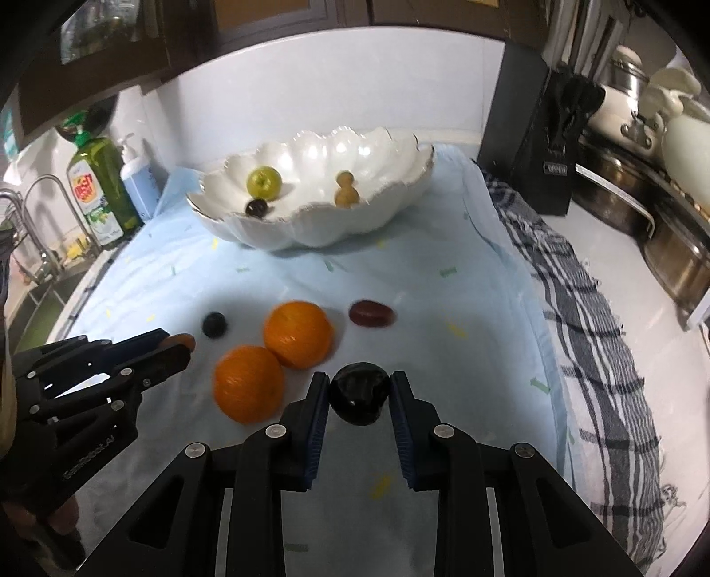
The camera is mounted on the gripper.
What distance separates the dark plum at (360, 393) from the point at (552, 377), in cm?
Approximately 12.5 centimeters
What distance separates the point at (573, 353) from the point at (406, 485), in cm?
Approximately 15.4 centimeters
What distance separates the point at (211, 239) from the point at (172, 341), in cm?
Approximately 19.3 centimeters
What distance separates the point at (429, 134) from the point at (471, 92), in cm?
Approximately 11.2 centimeters
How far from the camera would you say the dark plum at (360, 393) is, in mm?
Approximately 109 millimeters
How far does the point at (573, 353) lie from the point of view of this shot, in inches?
Approximately 6.2 inches
